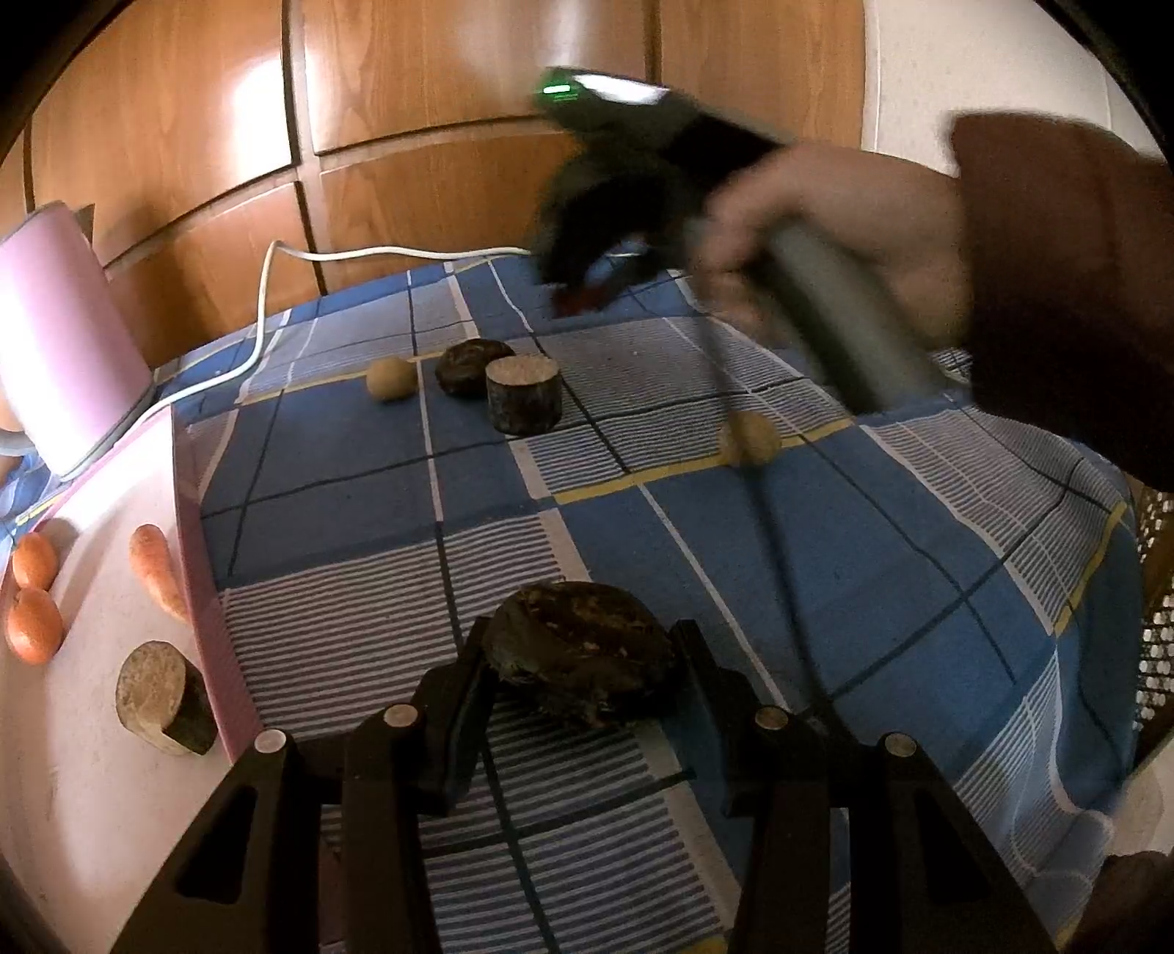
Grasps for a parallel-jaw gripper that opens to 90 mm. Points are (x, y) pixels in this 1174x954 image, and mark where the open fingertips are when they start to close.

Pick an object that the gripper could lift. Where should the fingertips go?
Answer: [[467, 412], [583, 398]]

